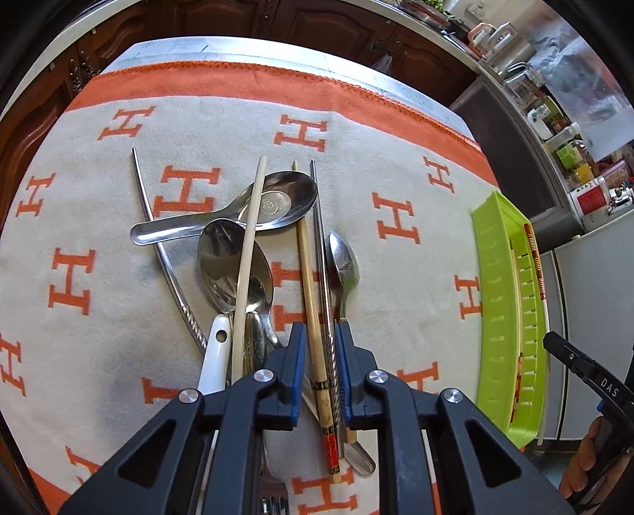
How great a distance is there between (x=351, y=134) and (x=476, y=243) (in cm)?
18.9

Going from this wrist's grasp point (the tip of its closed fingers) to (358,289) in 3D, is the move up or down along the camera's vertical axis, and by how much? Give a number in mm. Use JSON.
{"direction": "up", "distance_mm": 20}

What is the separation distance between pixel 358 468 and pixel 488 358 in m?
0.163

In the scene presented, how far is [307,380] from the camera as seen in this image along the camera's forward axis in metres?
0.138

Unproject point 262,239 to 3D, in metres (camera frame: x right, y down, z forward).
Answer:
(-0.035, -0.020, 0.159)

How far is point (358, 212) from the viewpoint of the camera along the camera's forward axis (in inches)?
7.55

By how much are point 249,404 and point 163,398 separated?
9.3 centimetres

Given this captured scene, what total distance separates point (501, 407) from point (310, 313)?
0.202m

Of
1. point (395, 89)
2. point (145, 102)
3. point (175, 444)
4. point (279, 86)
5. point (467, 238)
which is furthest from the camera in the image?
point (395, 89)

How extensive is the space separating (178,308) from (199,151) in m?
0.121

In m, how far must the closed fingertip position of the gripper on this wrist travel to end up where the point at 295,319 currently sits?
0.024

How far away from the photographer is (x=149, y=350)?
11.5 cm

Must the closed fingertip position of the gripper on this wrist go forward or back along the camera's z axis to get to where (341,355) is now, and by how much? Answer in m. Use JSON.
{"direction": "back", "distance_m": 0.036}

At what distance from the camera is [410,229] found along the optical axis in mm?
207

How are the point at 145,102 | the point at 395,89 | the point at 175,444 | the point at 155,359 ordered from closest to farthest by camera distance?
the point at 175,444
the point at 155,359
the point at 145,102
the point at 395,89

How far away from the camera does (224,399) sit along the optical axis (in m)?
0.069

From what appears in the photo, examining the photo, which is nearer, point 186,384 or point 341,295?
point 186,384

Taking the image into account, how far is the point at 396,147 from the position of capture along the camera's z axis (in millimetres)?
240

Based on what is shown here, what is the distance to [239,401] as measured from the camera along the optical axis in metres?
0.063

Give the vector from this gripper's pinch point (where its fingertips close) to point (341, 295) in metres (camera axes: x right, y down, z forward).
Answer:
(0.017, -0.017, 0.031)

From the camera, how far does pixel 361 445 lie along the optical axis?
0.454ft

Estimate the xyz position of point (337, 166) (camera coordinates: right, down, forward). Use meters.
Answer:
(0.019, -0.089, 0.199)

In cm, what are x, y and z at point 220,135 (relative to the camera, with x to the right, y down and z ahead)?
(-7.9, -11.2, 17.1)

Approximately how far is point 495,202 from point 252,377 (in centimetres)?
28.9

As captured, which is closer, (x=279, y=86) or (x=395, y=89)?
(x=279, y=86)

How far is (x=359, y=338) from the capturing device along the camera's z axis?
0.531ft

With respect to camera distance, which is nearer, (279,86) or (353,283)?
(353,283)
